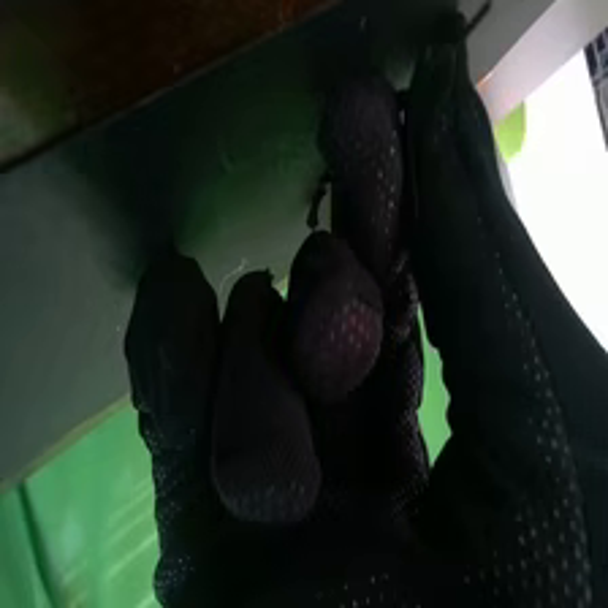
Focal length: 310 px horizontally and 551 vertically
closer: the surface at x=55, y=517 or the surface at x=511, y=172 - the surface at x=55, y=517
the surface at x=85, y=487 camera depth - 44.1 inches
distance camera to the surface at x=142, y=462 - 45.9 inches
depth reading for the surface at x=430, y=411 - 50.7 inches
